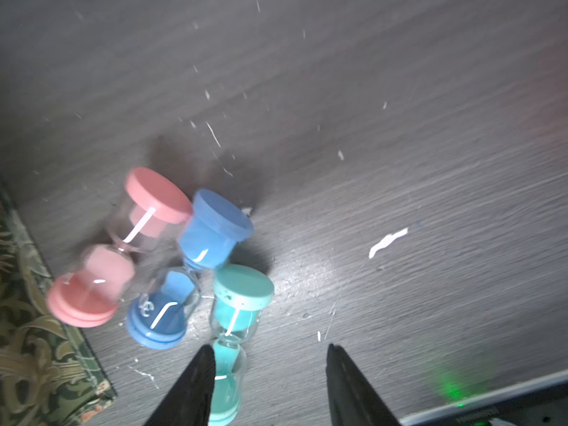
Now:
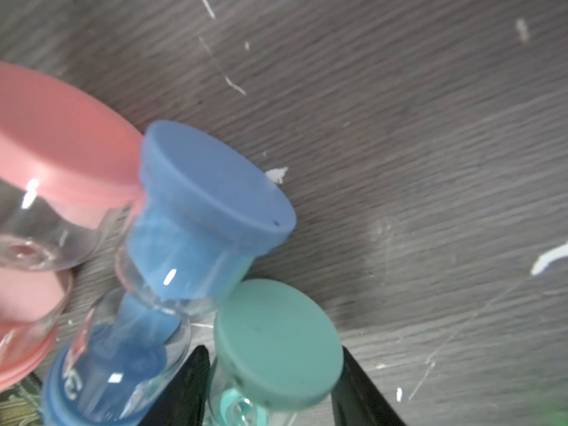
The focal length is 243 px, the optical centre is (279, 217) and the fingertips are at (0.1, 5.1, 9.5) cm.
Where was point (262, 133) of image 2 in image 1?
[240, 193]
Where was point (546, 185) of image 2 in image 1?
[364, 215]
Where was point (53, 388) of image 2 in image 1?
[134, 314]
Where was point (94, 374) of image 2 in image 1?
[160, 303]
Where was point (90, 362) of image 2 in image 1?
[157, 297]
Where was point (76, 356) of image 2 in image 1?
[150, 294]
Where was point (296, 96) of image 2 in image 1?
[254, 177]
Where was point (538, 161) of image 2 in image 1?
[359, 205]
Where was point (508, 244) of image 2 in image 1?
[356, 243]
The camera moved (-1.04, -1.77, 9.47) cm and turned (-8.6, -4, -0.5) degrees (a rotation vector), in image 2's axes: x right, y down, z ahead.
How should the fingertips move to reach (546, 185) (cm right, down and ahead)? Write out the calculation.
Match in image 1: (364, 215)
Lens distortion: small
With the camera's turn undone = (364, 215) rotated by (8.6, 4, 0.5) degrees = (385, 178)
Shift in x = 385 - 546 = -161 px
Pixels from centre = 385 - 279 = 106 px
Depth = (focal length · move right - pixels from centre · move ahead) / shift = (243 · (-1.04) - 106 · 9.47) / (-161) = (-252.72 - 1003.82) / (-161) = -1256.54 / (-161) = 7.8 cm
Right of the camera = (x - centre x) · depth / focal length = (546 - 279) · 7.8 / 243 = 8.6 cm
Down from the camera = (y - centre y) · depth / focal length = (185 - 217) · 7.8 / 243 = -1.0 cm
From the fingertips = (right, down, depth) - fingertips = (8.6, -1.0, 7.8) - (0.1, 5.1, 9.5) = (8.5, -6.1, -1.7) cm
Between the fingers? no
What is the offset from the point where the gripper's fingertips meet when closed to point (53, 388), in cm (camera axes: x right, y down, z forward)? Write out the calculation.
Match in image 1: (134, 314)
Lens distortion: small
With the camera's turn undone = (134, 314) rotated by (8.6, 4, 0.5) degrees = (161, 270)
Shift in y = 270 - 388 = -118 px
Pixels from centre = 270 - 217 = 53 px
Depth = (focal length · move down - pixels from centre · move ahead) / shift = (243 · (-1.77) - 53 · 9.47) / (-118) = (-430.11 - 501.91) / (-118) = -932.02 / (-118) = 7.9 cm
Right of the camera ≈ -7.4 cm
Down from the camera ≈ 5.2 cm
From the fingertips = (right, down, depth) - fingertips = (-7.4, 5.2, 7.9) - (0.1, 5.1, 9.5) = (-7.5, 0.1, -1.6) cm
Between the fingers? no
